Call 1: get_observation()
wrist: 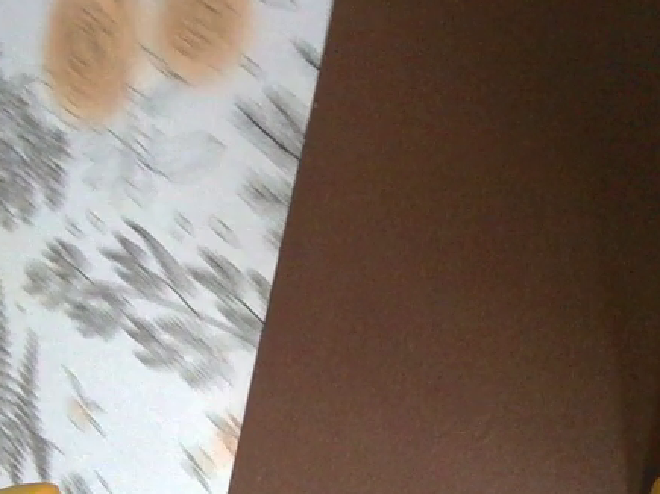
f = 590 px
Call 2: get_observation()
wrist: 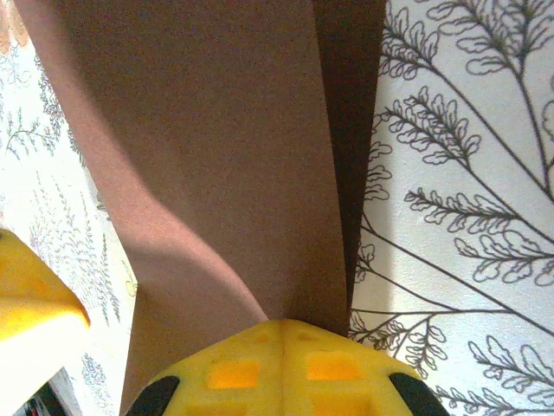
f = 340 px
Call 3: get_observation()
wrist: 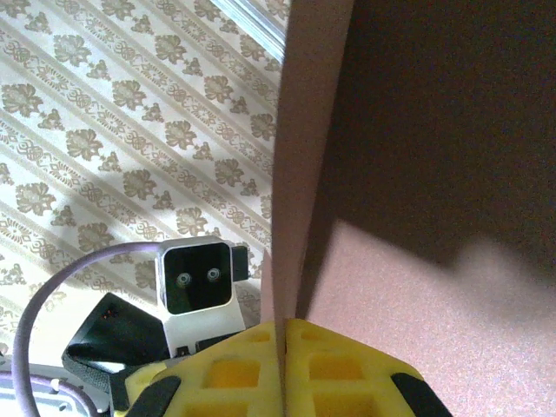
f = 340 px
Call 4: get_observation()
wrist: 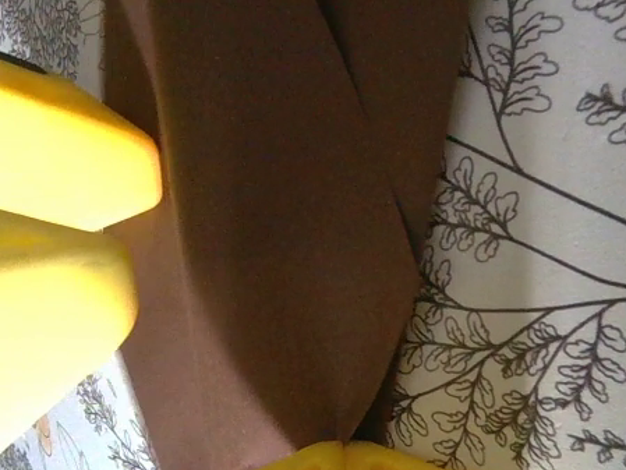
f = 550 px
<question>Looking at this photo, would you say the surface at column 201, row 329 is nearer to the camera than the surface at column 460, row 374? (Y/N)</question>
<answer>N</answer>
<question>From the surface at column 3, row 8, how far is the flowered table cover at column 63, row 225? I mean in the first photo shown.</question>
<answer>It comes to 70mm.</answer>
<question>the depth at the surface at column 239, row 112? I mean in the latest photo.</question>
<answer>Maybe 94mm.</answer>
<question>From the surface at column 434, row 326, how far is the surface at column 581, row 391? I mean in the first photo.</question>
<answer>They're about 28mm apart.</answer>
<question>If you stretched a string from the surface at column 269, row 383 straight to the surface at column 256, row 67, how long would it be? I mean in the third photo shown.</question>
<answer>Close to 855mm.</answer>
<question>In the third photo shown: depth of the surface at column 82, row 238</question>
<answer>683mm or so.</answer>
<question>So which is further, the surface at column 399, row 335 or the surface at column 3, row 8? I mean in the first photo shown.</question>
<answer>The more distant is the surface at column 3, row 8.</answer>
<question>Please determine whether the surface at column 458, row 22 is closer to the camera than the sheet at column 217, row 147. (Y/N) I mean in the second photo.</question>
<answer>Y</answer>
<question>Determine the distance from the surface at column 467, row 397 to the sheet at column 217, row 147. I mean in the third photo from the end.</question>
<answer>About 82mm apart.</answer>
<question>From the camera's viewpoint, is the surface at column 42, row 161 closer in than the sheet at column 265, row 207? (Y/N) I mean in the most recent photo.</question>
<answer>N</answer>
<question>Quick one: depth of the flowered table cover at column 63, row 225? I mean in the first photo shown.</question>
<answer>Looks like 174mm.</answer>
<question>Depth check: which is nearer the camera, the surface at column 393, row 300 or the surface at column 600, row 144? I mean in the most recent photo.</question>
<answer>The surface at column 600, row 144 is closer.</answer>
